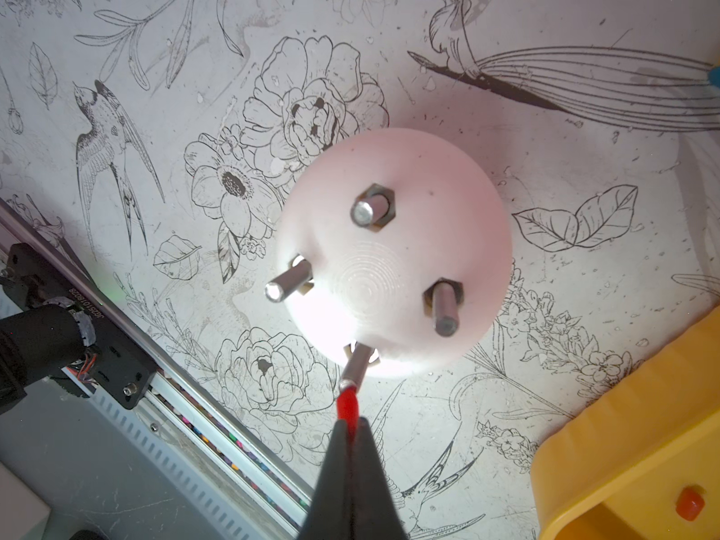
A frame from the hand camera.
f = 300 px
Can you see whether the surface at x=416, y=88 or the surface at x=190, y=301 is farther from the camera?
The surface at x=190, y=301
I need the actual distance from the surface at x=240, y=414 to the surface at x=41, y=306, not the on-screen one. Report lengths in inches.
8.8 inches
Find the real distance, not the image one, between the surface at x=641, y=281 and the surface at x=416, y=88. Report lengths in inches.
7.1 inches
Does the surface at x=41, y=306 appear closer to the camera than the surface at x=641, y=281 in this picture?
No
From this vantage point, how far off is the surface at x=466, y=188 (inches)?
4.5 inches
